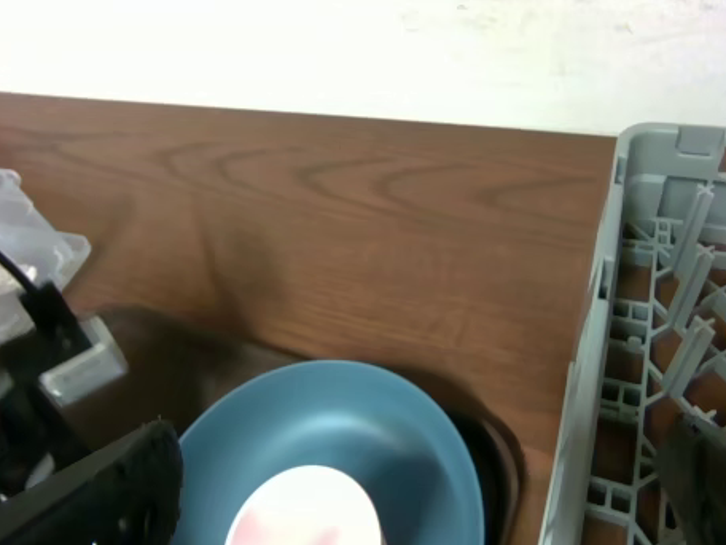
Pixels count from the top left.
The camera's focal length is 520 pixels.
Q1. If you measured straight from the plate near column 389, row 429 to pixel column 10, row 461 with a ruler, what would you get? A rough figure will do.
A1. 21 cm.

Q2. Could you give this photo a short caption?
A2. Blue dish beside a grey rack

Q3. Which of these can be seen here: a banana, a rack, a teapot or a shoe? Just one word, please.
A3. Rack

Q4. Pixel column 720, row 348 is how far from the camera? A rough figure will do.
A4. 33 cm.

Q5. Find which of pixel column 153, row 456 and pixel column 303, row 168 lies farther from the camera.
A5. Pixel column 303, row 168.

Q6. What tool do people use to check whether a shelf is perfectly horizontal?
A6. A spirit level

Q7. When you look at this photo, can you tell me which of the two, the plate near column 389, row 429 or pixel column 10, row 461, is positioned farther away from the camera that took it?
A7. The plate near column 389, row 429.

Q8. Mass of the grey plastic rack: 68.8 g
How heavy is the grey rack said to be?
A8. 68.8 g

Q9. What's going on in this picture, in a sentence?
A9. A blue round dish with a white round object in it sits on a dark tray on a brown wood-grain table, with a grey plastic rack to the right and black gripper parts at the edges.

